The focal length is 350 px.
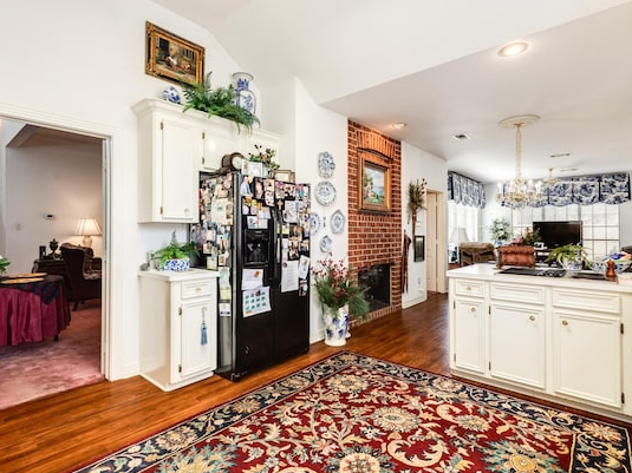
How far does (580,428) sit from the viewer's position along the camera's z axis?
6.97ft

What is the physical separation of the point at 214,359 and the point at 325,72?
285cm

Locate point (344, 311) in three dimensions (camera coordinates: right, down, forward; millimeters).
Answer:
(307, 805, 3798)

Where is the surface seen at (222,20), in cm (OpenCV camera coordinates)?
(-89, -207, 338)

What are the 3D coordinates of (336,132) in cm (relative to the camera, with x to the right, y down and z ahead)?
(24, -123, 417)

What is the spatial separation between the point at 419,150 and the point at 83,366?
526 cm

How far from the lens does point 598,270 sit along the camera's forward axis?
9.31 ft

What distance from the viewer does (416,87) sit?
3308 mm

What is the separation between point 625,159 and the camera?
21.5ft

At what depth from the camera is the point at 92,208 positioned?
700cm

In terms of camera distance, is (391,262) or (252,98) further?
(391,262)

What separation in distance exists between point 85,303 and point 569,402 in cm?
662

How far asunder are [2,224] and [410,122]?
6.70 meters

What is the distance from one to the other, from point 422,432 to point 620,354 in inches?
52.9

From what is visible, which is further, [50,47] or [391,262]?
[391,262]

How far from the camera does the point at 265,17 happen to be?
3.16m

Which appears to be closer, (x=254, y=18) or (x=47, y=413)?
(x=47, y=413)

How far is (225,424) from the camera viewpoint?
224cm

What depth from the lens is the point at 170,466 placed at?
1859 millimetres

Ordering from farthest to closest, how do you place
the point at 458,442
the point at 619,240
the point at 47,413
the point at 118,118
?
the point at 619,240 > the point at 118,118 > the point at 47,413 > the point at 458,442

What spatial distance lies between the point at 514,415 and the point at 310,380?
1452 millimetres

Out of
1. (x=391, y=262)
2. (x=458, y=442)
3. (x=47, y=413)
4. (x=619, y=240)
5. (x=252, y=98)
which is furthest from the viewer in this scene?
(x=619, y=240)

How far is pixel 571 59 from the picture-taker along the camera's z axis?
8.89 ft
